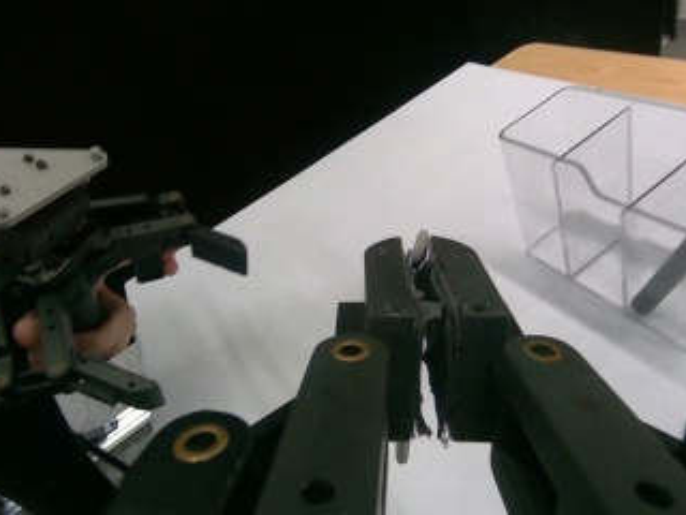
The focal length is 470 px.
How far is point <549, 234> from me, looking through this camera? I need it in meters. 0.286 m.
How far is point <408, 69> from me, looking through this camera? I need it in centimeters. 132.0 cm.
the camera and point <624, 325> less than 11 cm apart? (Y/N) N.
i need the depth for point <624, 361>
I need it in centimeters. 24.6 cm.
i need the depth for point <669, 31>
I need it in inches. 61.9 in.
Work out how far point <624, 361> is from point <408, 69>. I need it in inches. 48.3 in.
